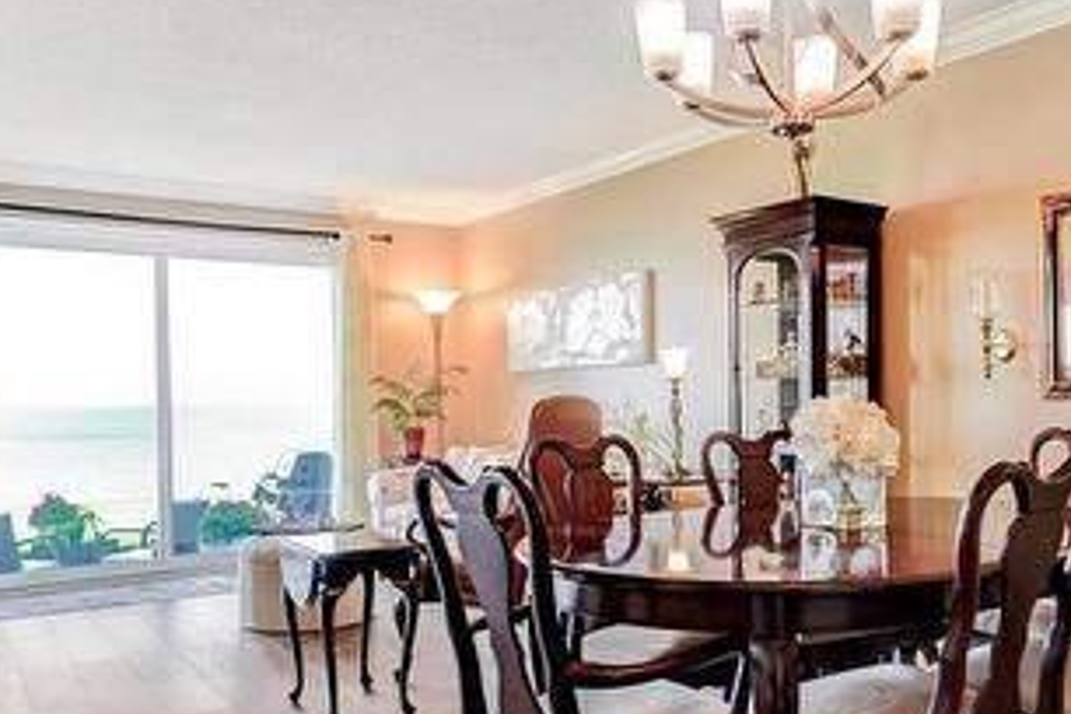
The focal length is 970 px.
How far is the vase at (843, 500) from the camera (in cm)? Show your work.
Endpoints: (798, 500), (887, 500)
Physical size: about 21.9 cm
Size in pixels = 887 - 798 = 89 px
Distance = focal length * physical size / size in pixels = 970 * 21.9 / 89 = 238.7 cm
